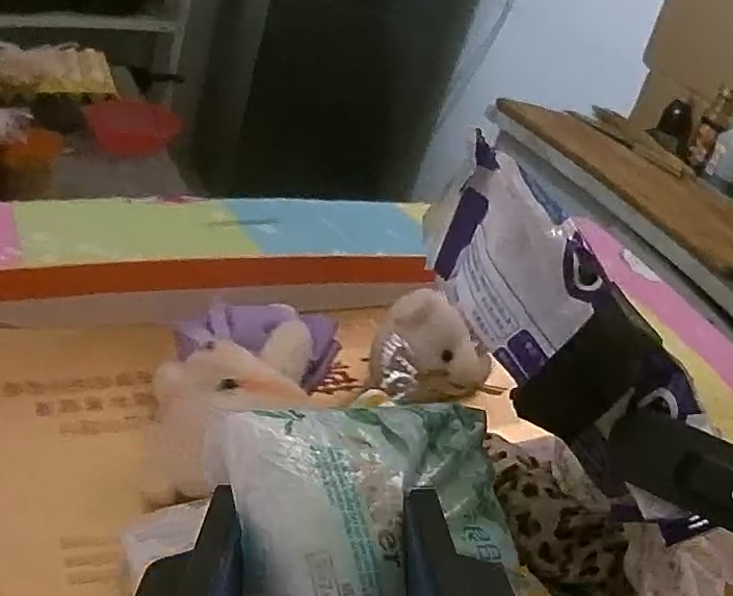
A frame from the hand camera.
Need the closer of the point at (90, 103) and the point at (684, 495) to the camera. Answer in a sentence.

Checking the point at (90, 103) against the point at (684, 495), the one with less depth is the point at (684, 495).

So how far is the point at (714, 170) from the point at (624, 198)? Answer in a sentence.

The estimated distance from the point at (624, 198) to the point at (714, 170) is 51.4 cm.

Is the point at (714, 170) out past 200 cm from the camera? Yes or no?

no

